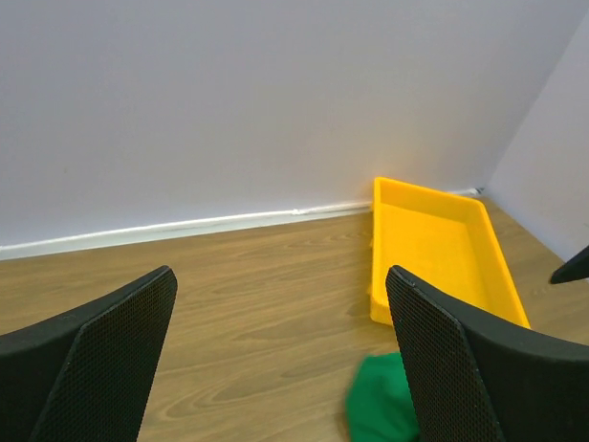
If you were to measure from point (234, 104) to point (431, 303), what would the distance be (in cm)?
56.3

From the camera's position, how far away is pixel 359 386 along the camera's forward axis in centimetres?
48.3

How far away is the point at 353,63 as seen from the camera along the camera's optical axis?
25.17 inches

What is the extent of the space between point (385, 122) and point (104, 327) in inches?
28.78

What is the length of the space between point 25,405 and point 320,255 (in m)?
0.645

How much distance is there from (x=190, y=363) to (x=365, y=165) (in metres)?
0.526

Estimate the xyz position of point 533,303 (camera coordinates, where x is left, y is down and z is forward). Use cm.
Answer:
(-45.0, 15.6, 69.6)

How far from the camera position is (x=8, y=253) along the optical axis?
1.943ft

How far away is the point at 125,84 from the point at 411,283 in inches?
21.05

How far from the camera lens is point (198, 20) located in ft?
1.668

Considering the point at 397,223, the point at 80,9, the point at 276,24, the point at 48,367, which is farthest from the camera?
the point at 397,223

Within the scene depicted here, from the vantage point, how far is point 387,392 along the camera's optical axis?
17.78 inches

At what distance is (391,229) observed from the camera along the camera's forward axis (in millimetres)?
803

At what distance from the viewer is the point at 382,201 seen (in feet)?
2.827

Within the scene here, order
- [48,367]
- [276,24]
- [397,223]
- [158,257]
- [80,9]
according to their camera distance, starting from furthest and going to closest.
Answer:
1. [397,223]
2. [158,257]
3. [276,24]
4. [80,9]
5. [48,367]

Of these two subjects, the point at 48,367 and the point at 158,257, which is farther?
the point at 158,257

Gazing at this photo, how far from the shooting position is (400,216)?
33.18 inches

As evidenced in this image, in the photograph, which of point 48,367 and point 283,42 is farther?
point 283,42

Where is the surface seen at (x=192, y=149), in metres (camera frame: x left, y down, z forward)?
(0.171, -0.119, 0.630)

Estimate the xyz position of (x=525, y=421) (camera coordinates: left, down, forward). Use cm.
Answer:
(-3.9, 3.4, 6.2)

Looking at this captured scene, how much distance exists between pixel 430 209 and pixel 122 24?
0.690 m

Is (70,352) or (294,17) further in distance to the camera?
(294,17)

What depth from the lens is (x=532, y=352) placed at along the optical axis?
0.064 m
